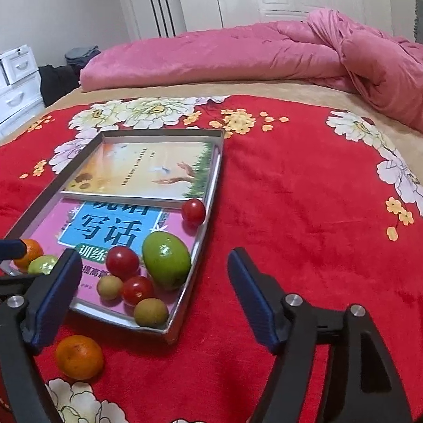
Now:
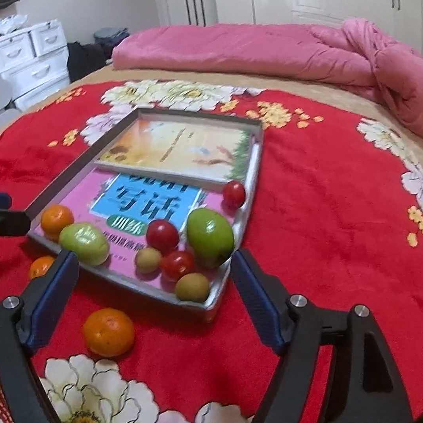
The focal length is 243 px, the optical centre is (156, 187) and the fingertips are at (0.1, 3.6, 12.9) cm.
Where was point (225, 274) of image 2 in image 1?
[180, 297]
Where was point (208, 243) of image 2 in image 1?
[162, 267]
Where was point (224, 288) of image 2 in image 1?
[182, 309]
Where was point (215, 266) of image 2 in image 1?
[174, 288]
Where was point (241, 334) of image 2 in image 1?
[202, 353]
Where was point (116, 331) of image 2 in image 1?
[84, 356]
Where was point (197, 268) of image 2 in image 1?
[156, 292]
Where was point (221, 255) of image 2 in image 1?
[178, 278]
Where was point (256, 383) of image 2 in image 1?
[220, 399]
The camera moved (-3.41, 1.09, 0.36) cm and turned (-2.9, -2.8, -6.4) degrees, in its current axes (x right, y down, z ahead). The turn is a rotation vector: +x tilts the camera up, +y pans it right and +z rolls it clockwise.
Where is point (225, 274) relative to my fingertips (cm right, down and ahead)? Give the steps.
Match in image 1: (180, 297)
Lens distortion: too large to triangulate
Depth ≈ 16.8 cm
Right of the camera ≈ 5.2 cm
Down from the camera ≈ 6.5 cm
From the fingertips = (right, down, depth) - fingertips = (5.2, 6.5, 16.8) - (0.1, 3.6, 12.9) = (5.1, 2.9, 3.9) cm
Is that point where the fingertips would close? no
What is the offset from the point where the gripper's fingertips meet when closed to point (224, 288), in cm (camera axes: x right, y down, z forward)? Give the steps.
Match in image 1: (182, 309)
Lens distortion: too large to triangulate
Depth ≈ 16.9 cm
Right of the camera ≈ 5.2 cm
Down from the camera ≈ 7.7 cm
From the fingertips = (right, down, depth) - fingertips = (5.2, 7.7, 16.9) - (0.1, 3.6, 12.9) = (5.1, 4.1, 4.0) cm
Is that point where the fingertips would close? no
